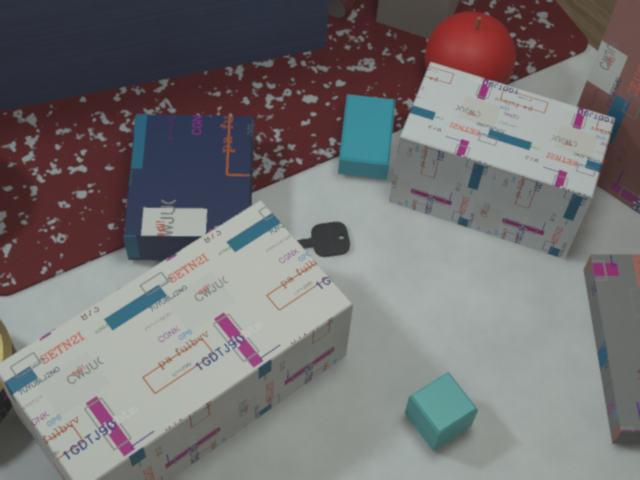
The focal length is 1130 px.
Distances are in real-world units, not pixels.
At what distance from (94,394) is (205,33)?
0.885ft

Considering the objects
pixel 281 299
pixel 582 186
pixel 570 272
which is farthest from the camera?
pixel 570 272

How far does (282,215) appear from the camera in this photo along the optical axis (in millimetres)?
713

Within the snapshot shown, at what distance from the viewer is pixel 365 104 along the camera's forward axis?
734 mm

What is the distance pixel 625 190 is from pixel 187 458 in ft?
1.062

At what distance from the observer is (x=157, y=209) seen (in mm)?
674

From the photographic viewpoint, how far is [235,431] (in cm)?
63.3

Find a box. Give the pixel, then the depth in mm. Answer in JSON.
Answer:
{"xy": [499, 159], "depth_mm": 654}

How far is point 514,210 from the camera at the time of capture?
68.0 centimetres

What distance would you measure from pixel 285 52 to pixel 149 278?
0.232 meters

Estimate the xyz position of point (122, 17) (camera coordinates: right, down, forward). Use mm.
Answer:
(-123, -139, 701)

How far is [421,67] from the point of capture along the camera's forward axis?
30.56 inches

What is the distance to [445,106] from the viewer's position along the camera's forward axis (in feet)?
2.205

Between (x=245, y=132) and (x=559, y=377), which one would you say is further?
(x=245, y=132)

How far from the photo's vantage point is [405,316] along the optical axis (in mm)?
680

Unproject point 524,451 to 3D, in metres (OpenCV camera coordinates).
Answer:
(0.116, 0.120, 0.639)

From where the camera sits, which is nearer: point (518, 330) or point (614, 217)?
point (518, 330)

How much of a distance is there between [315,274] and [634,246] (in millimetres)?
224
